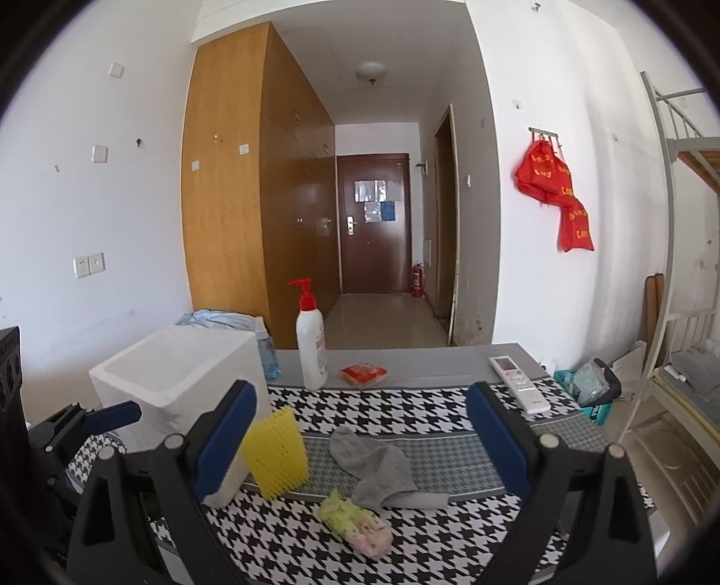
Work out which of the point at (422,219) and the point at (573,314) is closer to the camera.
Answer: The point at (573,314).
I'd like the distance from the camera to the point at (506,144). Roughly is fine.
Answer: 1.1 m.
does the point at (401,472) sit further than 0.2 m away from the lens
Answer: Yes.
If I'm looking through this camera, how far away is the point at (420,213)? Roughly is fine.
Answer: 3.7 m.
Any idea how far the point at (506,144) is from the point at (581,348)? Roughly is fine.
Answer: 1.3 m.
